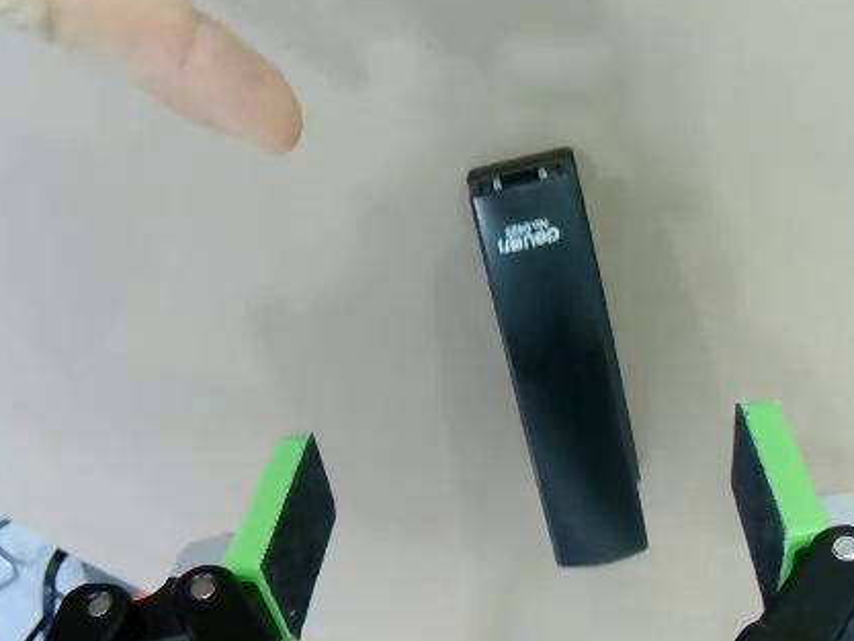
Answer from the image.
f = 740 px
How far is the stapler from where the picture was taken, in millimeters? Roughly is fine.
Answer: 192
For my lab report, what is the width of the stapler, in millimeters? Roughly is fine.
Answer: 28
What's the depth to the table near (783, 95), in millimeters? Roughly is fine.
Answer: 212
